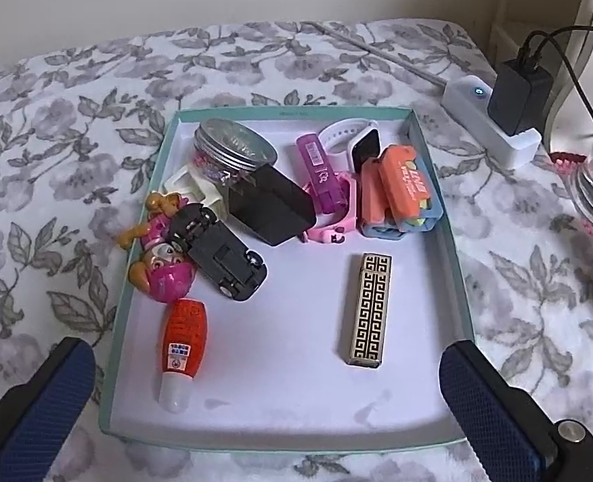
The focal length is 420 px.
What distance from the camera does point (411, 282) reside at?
0.302 m

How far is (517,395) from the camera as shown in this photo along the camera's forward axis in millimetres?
81

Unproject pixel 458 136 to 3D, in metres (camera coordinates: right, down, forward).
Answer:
(0.169, -0.106, 0.399)

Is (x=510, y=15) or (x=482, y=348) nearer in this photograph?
(x=482, y=348)

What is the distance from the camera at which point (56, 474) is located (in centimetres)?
21.6

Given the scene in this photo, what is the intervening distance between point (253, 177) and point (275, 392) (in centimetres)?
14.5

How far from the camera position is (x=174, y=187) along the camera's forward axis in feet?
1.073

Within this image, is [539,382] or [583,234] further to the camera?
[583,234]

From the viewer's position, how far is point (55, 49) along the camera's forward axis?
1.797 ft

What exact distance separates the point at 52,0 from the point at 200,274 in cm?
52.6

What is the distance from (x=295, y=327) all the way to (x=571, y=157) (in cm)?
36.6

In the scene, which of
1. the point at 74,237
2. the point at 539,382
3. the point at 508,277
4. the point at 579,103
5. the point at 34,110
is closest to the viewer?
the point at 539,382

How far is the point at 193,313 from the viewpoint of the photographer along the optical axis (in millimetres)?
267

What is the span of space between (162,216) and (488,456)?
0.262 metres

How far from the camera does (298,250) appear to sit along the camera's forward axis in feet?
1.046

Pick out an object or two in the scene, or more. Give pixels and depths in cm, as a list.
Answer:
- orange glue bottle (181, 342): 25.5 cm
- shallow teal-rimmed tray (453, 277): 28.5 cm
- black charger (508, 108): 34.5 cm
- gold patterned lighter (369, 308): 27.3 cm
- black toy car (220, 252): 27.8 cm
- metal-lid jar (235, 145): 31.9 cm

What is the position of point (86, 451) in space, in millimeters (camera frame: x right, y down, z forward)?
(-136, 144, 228)

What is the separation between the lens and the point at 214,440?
0.781ft
